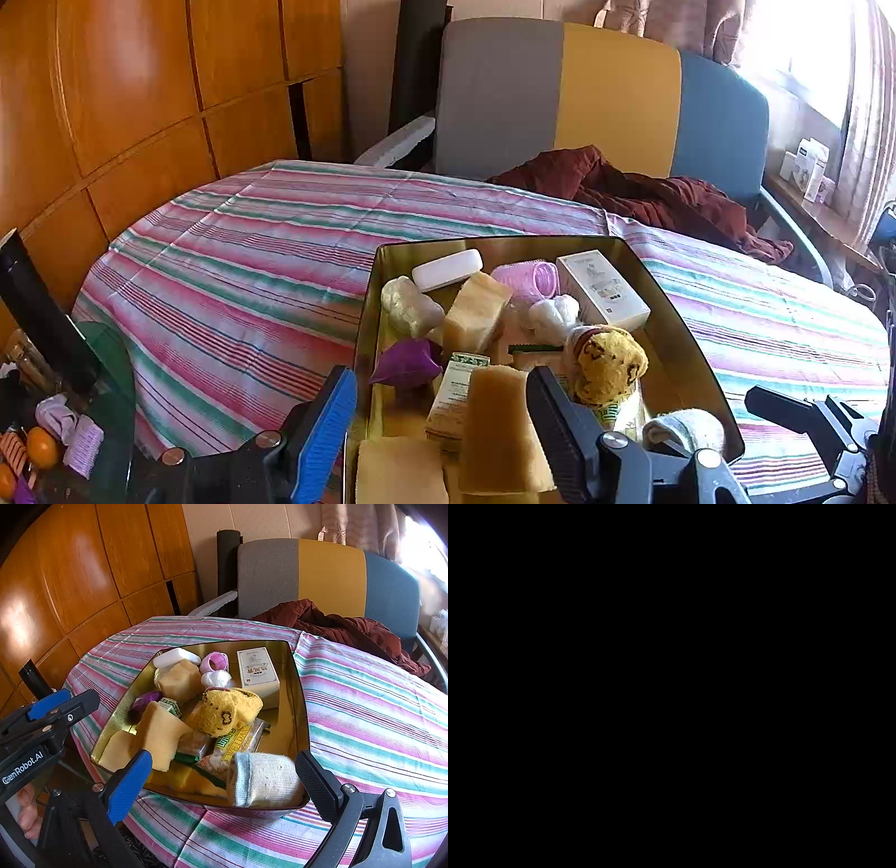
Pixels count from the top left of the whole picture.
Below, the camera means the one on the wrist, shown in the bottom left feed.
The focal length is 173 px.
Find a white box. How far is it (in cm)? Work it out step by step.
Location: (257, 672)
Edge pixels: (240, 680), (277, 676)
Apparent span = sqrt((277 - 240)^2 + (680 - 676)^2) = 37 px
Real span: about 5.2 cm
Distance = focal length * real span / apparent span = 173 * 5.2 / 37 = 24.3 cm
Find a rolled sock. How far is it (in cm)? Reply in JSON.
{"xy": [263, 779], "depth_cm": 13.3}
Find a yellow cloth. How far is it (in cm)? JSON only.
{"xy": [230, 710], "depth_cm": 17.7}
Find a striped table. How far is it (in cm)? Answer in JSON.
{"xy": [364, 722], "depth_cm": 20.8}
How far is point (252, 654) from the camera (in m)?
0.28
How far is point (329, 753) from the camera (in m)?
0.19
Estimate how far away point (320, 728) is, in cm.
21.7
